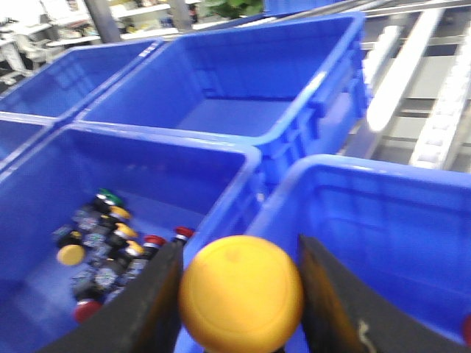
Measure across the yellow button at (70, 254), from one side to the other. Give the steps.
True size ≈ 3.5 cm
Opposite edges: (70, 245), (70, 265)
Apparent size = 265 - 245 = 20 px
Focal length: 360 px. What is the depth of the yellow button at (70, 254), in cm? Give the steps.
Depth = focal length · true size / apparent size = 360 · 3.5 / 20 = 63.0 cm
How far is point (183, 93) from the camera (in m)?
0.840
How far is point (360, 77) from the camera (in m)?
0.594
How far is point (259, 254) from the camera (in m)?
0.116
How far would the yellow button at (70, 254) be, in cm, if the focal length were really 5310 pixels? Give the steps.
Depth = focal length · true size / apparent size = 5310 · 3.5 / 20 = 929.2 cm
